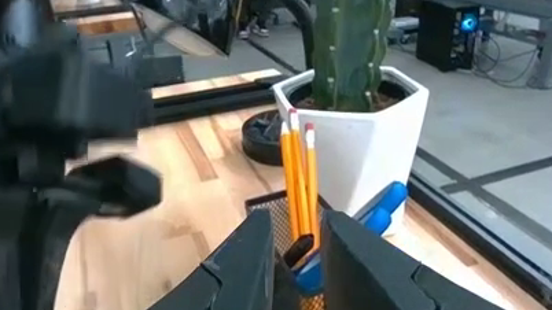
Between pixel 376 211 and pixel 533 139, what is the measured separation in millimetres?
2578

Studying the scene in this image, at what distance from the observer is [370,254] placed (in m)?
0.081

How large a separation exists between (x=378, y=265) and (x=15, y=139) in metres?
0.197

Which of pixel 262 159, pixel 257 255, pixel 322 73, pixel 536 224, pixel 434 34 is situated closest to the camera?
pixel 257 255

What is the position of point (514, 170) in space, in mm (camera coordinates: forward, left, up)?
(2155, -1132, -75)

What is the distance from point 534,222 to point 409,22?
249.1 cm

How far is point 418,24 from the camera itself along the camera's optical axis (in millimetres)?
3807

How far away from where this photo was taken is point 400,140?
1.292 ft

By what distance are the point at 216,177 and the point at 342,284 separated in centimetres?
47.8

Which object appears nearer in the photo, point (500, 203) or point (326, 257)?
point (326, 257)

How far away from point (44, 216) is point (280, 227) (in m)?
0.169

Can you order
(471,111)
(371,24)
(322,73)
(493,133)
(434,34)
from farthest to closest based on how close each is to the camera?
(434,34) → (471,111) → (493,133) → (322,73) → (371,24)

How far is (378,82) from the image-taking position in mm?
410

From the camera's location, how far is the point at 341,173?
1.310ft

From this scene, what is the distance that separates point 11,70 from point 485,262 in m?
0.395

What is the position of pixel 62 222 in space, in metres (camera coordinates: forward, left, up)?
(0.227, 0.111, -0.035)

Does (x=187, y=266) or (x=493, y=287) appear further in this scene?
(x=187, y=266)

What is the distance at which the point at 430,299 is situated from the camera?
65 millimetres

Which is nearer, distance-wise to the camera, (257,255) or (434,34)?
(257,255)

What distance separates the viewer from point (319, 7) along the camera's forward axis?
0.380 m

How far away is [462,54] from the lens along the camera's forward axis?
343.1cm

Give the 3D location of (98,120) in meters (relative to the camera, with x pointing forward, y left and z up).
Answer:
(0.206, 0.083, 0.016)

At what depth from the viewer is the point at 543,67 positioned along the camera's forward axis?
2.980 meters
